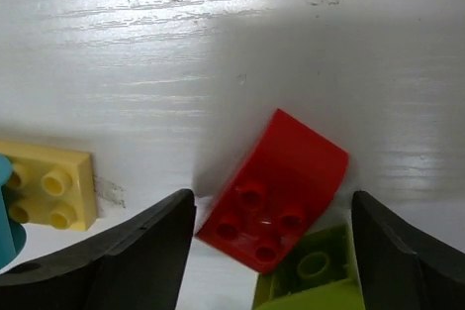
Compute the lateral displacement of the yellow brick at <47, 191> from the center of the fingertips.
(a) 0.08 meters left
(b) 0.08 meters right
a
Quick sanity check: is the lime green lego brick at <312, 295> closer than 0.02 meters to the end effector tips?
(a) No
(b) Yes
a
